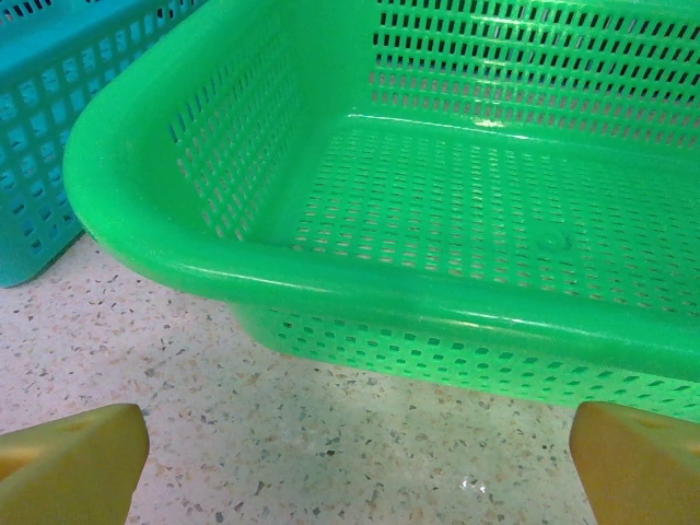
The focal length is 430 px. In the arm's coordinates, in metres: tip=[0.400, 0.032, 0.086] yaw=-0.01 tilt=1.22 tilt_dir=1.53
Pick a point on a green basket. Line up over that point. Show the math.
Green basket: pixel (435, 190)
Where the gripper would land: (341, 514)
Gap right in the image ≈ 0.053 m
Gap up in the image ≈ 0.171 m
Image right, in the arm's axes = (cos(yaw), sin(yaw)) = (cos(-0.01), sin(-0.01)) = (1.000, -0.010)
Image up, in the arm's axes = (-sin(yaw), cos(yaw)) = (0.010, 1.000)
Move = gap right · image right + gap up · image up = 0.053 · (1.000, -0.010) + 0.171 · (0.010, 1.000) = (0.055, 0.170) m
Target = tip + move = (0.400, 0.032) + (0.055, 0.170) = (0.455, 0.202) m
Length of the move = √(0.055² + 0.170²) = 0.179 m
Lined up before moving (within 0.02 m)? 0.179 ≥ 0.02, so no
